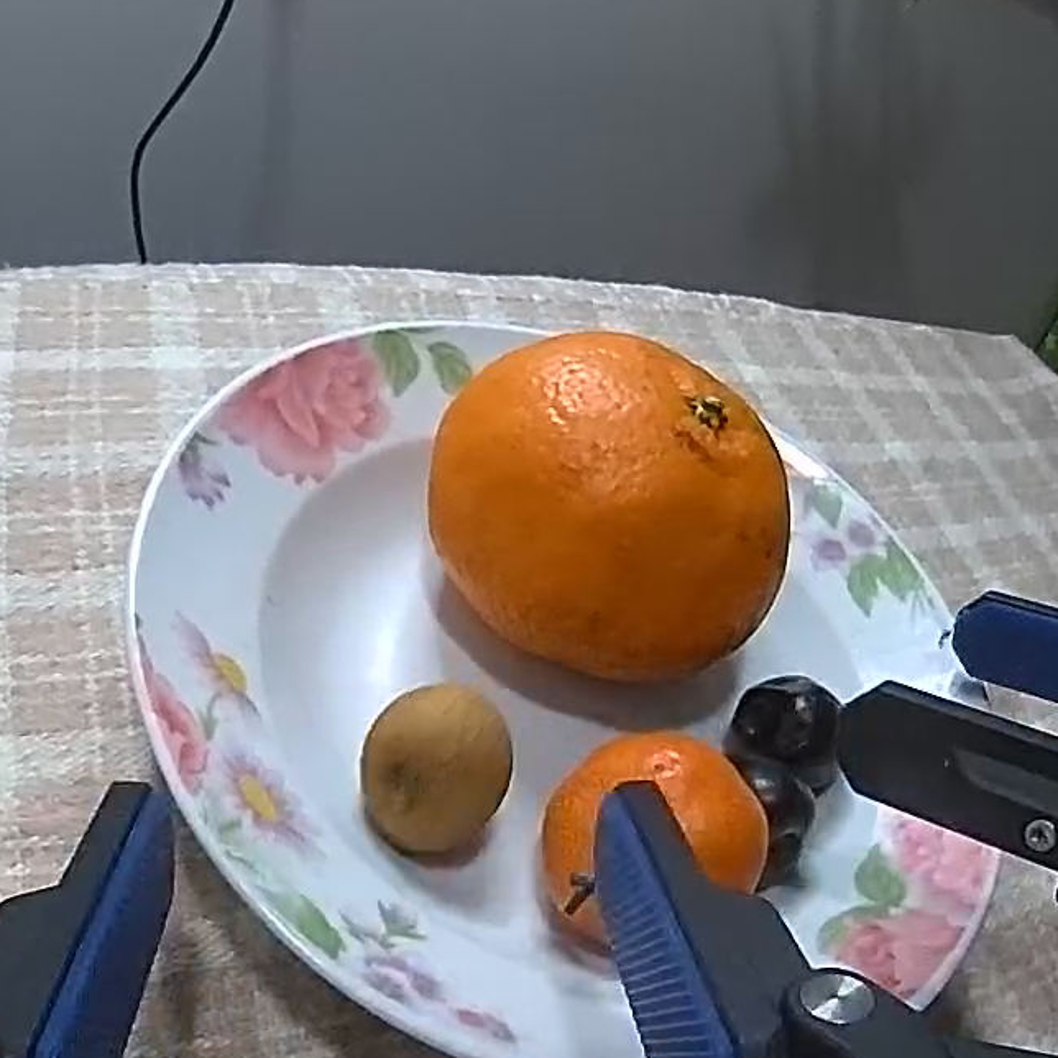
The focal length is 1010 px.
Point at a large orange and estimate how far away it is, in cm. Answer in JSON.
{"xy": [610, 495], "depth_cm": 17.0}
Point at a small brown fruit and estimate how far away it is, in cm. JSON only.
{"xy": [436, 761], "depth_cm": 15.5}
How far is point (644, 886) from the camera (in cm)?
10.0
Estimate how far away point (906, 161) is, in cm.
56.2
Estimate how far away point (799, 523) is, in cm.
22.9
